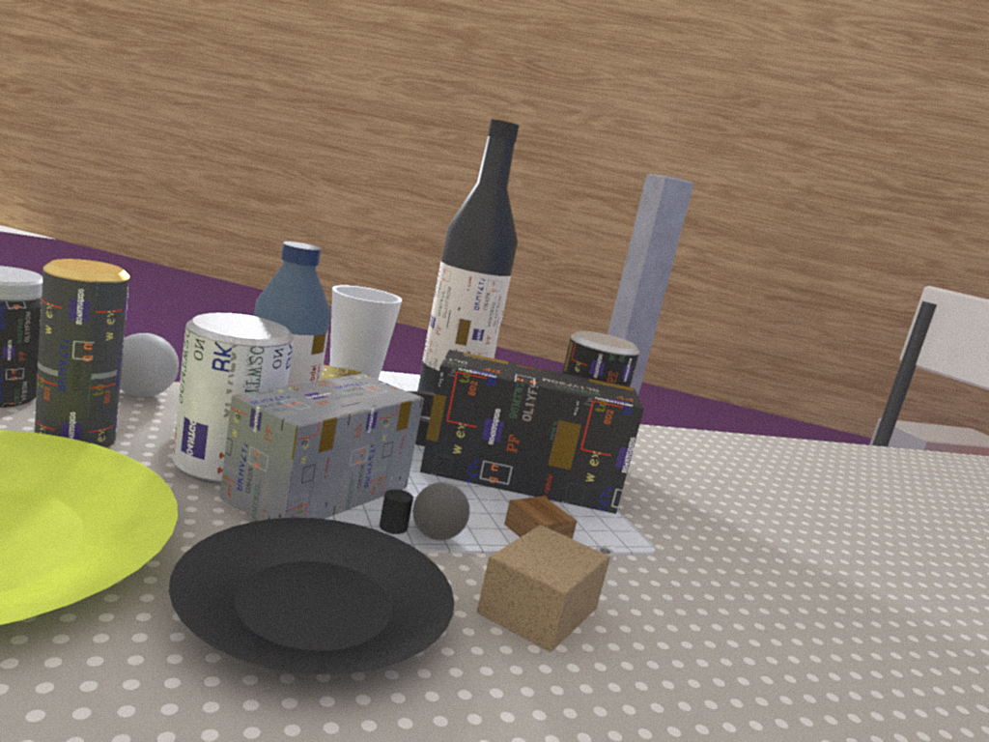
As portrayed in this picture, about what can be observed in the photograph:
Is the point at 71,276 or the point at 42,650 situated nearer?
the point at 42,650

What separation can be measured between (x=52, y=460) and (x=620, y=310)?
194.0 cm

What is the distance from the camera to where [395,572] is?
1.509 feet

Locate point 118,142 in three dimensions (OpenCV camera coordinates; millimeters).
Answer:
(-2119, -1287, 4292)

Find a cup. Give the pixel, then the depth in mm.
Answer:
(361, 328), 794 mm

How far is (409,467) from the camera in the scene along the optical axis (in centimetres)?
59.6

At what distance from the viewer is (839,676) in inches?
18.51

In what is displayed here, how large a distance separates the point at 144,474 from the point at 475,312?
0.38 metres

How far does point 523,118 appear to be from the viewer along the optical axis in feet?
12.59

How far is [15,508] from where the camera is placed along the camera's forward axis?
457 millimetres

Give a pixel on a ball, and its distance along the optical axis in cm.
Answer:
(440,511), 51.0 cm

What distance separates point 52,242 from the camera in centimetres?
439.8

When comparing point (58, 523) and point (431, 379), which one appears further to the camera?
point (431, 379)

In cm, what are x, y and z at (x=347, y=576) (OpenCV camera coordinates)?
(-8.8, 12.3, 45.6)

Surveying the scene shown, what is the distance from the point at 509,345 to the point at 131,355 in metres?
3.48

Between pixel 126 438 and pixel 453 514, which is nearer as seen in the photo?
pixel 453 514

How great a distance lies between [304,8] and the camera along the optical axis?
3.94 meters

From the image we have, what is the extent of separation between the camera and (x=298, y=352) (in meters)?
0.61

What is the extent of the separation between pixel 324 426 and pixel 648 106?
3585 mm
